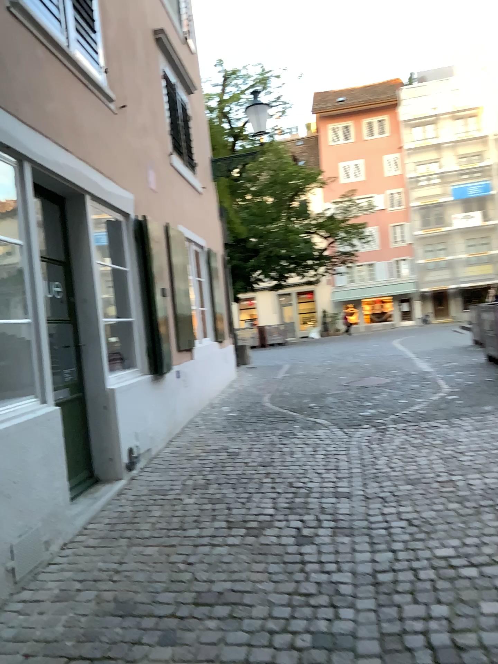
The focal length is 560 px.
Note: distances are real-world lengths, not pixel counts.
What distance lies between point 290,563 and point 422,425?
242 cm

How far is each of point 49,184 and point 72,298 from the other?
34.0 inches

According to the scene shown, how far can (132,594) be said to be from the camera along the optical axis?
2629 mm

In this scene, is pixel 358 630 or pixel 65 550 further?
pixel 65 550

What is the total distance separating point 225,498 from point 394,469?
1.24m

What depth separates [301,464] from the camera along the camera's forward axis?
4.43m

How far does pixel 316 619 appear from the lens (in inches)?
89.9

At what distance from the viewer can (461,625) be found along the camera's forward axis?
2137mm

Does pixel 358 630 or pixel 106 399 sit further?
pixel 106 399

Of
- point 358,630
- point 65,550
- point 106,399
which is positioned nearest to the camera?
point 358,630

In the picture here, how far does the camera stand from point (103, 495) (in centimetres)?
402

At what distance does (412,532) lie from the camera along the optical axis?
302cm

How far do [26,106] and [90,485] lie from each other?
2.65 metres

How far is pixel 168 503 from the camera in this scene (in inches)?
150

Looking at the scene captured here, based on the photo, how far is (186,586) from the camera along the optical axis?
2.65 metres

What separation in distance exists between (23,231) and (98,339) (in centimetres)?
122

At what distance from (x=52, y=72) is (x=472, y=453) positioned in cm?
400

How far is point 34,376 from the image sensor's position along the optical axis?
3271mm

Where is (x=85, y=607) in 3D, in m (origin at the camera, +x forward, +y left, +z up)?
(2.56, 0.75, -1.30)

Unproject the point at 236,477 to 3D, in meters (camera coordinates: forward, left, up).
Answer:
(4.24, 0.09, -1.16)

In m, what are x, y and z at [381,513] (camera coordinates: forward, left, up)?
(3.31, -0.79, -1.12)

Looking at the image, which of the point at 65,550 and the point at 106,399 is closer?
the point at 65,550

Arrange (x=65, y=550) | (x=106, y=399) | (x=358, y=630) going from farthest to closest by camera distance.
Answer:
(x=106, y=399) → (x=65, y=550) → (x=358, y=630)
